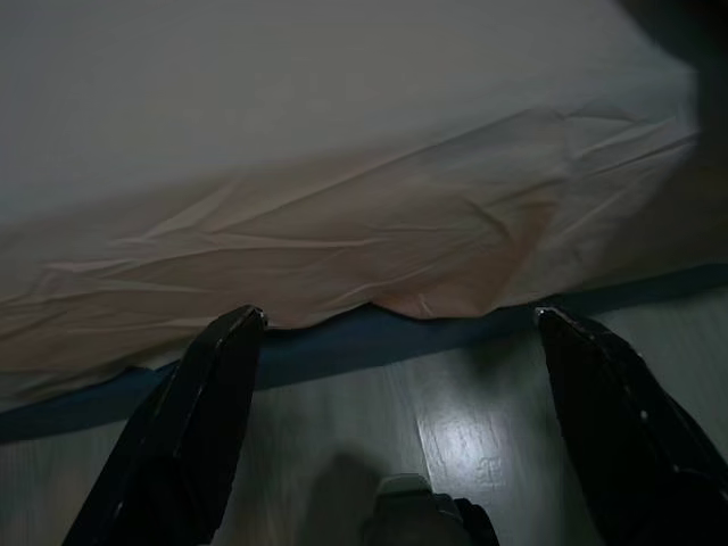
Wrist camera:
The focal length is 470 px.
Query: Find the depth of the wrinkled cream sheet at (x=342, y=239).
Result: About 24.2 centimetres from the camera.
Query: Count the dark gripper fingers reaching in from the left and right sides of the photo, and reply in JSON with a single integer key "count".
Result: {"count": 2}
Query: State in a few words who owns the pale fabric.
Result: Can't tell from the photo.
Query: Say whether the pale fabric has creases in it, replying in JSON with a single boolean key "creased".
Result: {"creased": true}
